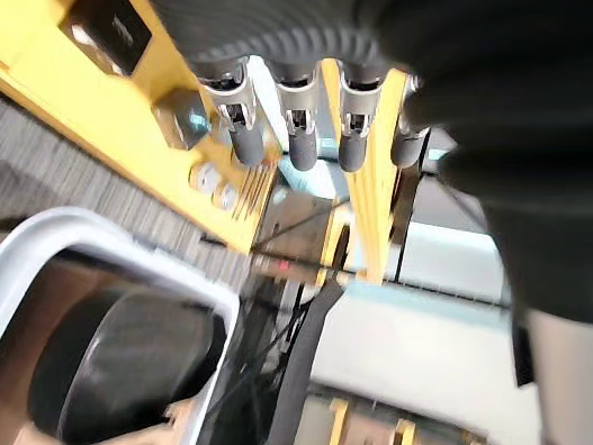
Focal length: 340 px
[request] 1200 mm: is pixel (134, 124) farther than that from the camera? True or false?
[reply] False.
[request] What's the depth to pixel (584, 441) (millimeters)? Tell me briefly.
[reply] About 65 mm.
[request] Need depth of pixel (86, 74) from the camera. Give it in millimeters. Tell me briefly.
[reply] 576 mm, roughly.
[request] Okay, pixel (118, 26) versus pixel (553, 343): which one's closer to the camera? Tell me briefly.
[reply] Going with pixel (553, 343).
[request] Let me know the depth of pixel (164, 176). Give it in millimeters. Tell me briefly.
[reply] Somewhere near 802 mm.
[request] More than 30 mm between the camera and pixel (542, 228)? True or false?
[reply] True.
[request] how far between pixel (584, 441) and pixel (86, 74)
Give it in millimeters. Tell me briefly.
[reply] Around 702 mm, point to point.
